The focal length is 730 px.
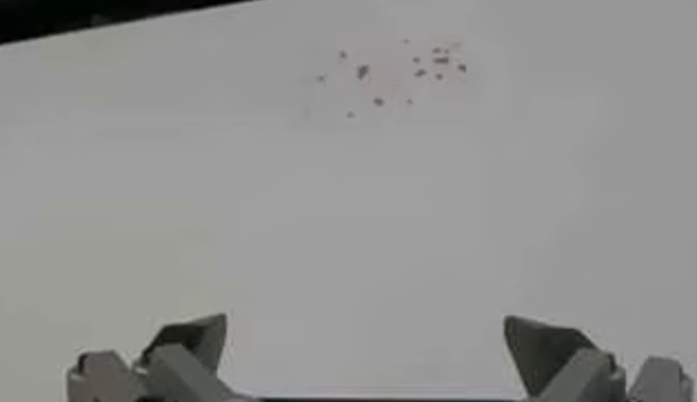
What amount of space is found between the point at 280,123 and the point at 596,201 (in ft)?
0.673

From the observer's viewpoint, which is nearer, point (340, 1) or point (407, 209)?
point (407, 209)

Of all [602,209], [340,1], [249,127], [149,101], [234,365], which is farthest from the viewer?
[340,1]

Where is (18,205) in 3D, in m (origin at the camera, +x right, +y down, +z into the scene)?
(-0.210, 0.003, 0.457)

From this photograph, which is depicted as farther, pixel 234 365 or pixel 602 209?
pixel 602 209

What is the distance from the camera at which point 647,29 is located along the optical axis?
485 millimetres

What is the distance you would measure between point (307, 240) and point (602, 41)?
248 mm

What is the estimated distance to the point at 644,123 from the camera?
412 millimetres

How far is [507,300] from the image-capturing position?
335 mm

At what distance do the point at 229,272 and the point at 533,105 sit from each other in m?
0.208

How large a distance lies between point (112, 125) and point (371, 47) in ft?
0.639

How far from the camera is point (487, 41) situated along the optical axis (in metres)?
0.508

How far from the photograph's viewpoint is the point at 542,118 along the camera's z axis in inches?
17.00

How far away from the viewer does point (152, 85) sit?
0.546 metres

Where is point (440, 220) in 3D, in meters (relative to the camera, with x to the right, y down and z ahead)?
(0.048, 0.010, 0.382)

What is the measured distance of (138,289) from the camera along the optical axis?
0.383 metres

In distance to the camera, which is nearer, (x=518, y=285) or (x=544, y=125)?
(x=518, y=285)

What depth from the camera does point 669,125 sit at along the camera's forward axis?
1.333 feet

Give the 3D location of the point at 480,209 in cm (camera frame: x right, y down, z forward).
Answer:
(6.9, 0.4, 38.4)

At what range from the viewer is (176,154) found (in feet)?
1.542

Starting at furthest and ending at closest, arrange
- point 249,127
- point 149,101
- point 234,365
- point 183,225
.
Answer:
point 149,101 > point 249,127 > point 183,225 > point 234,365

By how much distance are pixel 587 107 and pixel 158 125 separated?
11.09 inches

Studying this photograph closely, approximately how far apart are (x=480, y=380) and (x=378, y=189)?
0.135 meters
